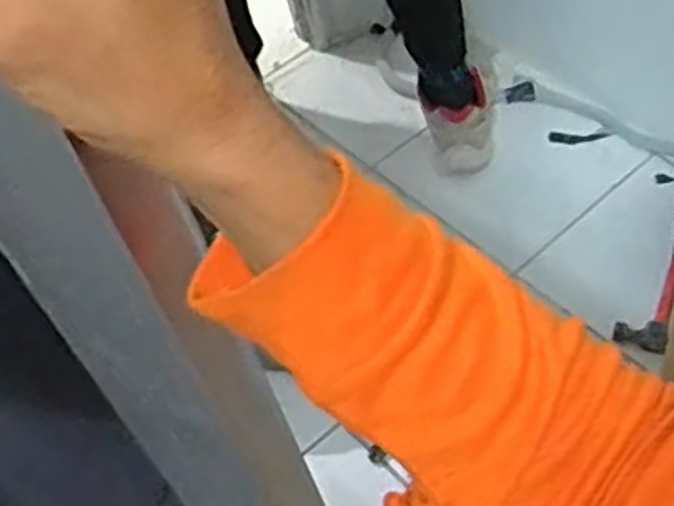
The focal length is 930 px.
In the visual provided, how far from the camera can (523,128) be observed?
138.2cm

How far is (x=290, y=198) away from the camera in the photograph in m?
0.311

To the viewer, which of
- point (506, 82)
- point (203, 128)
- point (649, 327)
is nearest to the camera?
point (203, 128)

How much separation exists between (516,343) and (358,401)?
0.065 m

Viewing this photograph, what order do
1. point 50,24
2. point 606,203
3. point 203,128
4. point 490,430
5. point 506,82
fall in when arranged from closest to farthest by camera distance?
point 50,24 < point 203,128 < point 490,430 < point 606,203 < point 506,82

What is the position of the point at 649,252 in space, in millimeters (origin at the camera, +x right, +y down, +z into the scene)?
(405, 0, 1165)

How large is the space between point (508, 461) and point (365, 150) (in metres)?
1.092

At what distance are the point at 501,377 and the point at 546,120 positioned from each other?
42.34 inches

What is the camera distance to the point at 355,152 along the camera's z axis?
142.5 centimetres

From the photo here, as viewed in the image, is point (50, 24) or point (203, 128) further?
point (203, 128)

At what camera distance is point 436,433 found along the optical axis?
1.185 feet

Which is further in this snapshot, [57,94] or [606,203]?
[606,203]

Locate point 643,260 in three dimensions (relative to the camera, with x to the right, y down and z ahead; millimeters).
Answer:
(395, 11, 1163)

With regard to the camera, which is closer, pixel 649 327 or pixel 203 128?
pixel 203 128

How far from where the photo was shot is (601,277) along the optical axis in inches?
46.28

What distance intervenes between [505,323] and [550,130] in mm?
1065

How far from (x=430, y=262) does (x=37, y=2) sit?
0.159 m

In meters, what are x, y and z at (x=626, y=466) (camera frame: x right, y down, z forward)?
(0.117, 0.087, 0.370)

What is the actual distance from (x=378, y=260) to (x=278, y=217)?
0.038 meters

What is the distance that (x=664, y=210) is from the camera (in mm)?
1184

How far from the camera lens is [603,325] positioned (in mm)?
1142

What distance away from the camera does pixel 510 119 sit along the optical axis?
138.3 cm

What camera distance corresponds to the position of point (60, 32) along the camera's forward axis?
0.852 feet
